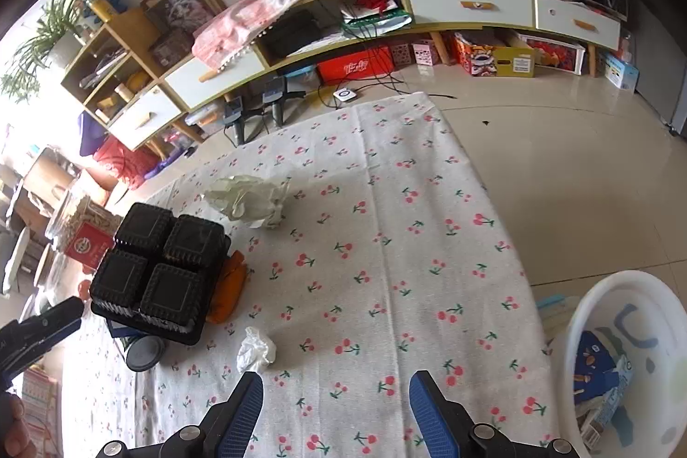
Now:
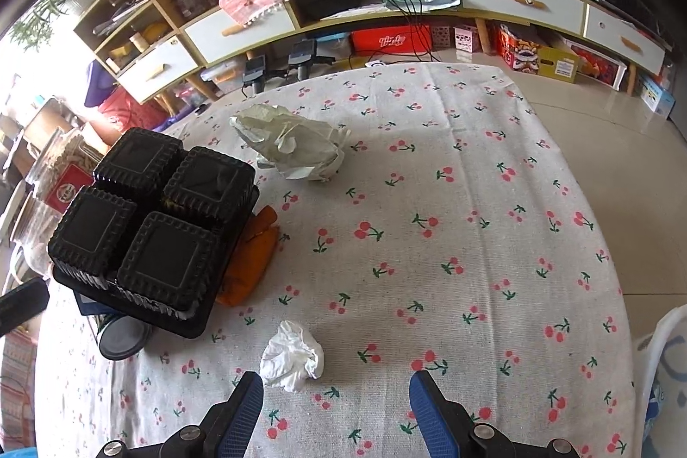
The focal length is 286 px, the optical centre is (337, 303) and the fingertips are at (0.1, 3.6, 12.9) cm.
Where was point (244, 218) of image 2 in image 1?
[220, 262]
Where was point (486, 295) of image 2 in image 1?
[386, 295]
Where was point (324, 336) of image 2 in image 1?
[278, 336]
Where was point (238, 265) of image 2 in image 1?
[219, 294]
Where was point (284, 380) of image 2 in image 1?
[251, 367]
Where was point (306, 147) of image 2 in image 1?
[255, 206]
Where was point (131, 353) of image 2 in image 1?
[150, 366]
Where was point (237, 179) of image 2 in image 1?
[211, 236]
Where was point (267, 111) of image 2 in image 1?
[227, 182]
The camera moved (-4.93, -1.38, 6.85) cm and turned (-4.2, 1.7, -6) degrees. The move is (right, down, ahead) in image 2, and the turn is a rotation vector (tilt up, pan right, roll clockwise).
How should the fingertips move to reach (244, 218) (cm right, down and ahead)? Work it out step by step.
Same point in image 1: (220, 262)
Lens distortion: too large to triangulate
Depth ≈ 16.3 cm
Right of the camera ≈ -5.7 cm
Down from the camera ≈ -5.2 cm
From the fingertips = (right, down, depth) − fingertips = (-5.7, -5.2, 16.3) − (0.1, 3.6, 12.9) = (-5.8, -8.8, 3.4) cm
Would the fingertips close on that exact spot? no
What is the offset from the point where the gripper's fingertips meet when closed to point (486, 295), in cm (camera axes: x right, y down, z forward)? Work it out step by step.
Same point in image 1: (386, 295)
Lens distortion: too large to triangulate
Depth ≈ 14.0 cm
Right of the camera ≈ 8.1 cm
Down from the camera ≈ -0.4 cm
From the fingertips = (right, down, depth) − fingertips = (8.1, -0.4, 14.0) − (0.1, 3.6, 12.9) = (8.0, -4.0, 1.1) cm
Would the fingertips close on that exact spot? no
